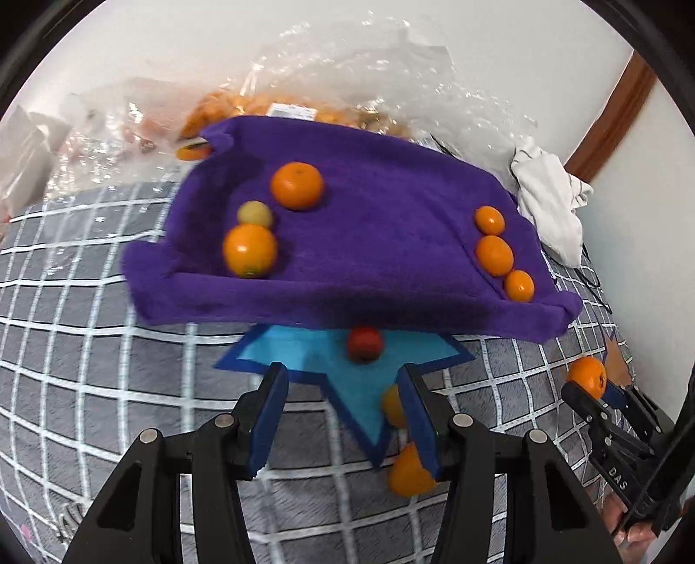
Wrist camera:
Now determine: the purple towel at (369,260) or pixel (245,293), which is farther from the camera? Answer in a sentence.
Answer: Of the pair the purple towel at (369,260) and pixel (245,293), the one farther out is the purple towel at (369,260).
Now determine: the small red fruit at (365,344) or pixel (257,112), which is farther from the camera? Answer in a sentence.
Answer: Of the pair the small red fruit at (365,344) and pixel (257,112), the one farther out is pixel (257,112).
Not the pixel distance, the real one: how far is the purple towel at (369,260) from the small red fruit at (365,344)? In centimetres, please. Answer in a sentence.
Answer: Measured in 3D, the distance from the purple towel at (369,260) to the small red fruit at (365,344) is 7.4 centimetres.
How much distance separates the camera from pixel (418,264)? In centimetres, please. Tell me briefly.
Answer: Pixel (418,264) lies at roughly 21.1 centimetres from the camera.
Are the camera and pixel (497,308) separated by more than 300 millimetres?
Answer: No
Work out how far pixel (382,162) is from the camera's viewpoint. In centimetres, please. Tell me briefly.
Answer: From the lens, pixel (382,162) is about 26.6 centimetres away.
